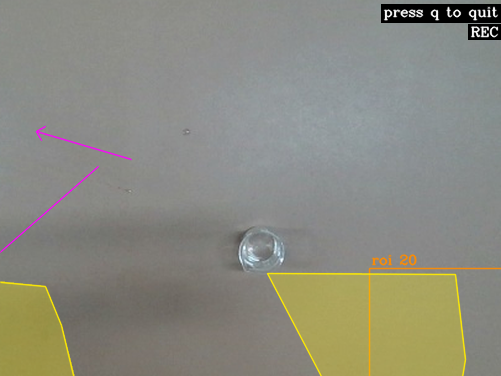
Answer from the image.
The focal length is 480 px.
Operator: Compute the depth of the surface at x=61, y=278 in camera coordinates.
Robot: about 58.9 centimeters
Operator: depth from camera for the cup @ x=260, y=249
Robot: about 59.1 centimeters
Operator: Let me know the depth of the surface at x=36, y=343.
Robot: about 59.2 centimeters
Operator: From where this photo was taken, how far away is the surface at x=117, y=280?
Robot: about 59.0 centimeters
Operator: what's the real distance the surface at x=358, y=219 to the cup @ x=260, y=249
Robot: about 12.5 centimeters
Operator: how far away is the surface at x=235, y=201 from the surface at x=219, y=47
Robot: about 18.3 centimeters
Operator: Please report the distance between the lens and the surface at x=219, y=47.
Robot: about 57.9 centimeters
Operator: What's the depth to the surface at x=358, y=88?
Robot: about 58.5 centimeters
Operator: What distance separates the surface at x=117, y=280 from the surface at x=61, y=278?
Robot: about 7.4 centimeters
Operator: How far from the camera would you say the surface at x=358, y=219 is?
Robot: about 59.3 centimeters
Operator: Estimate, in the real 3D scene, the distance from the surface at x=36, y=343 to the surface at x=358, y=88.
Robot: about 51.7 centimeters
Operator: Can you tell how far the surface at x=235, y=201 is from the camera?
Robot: about 58.9 centimeters
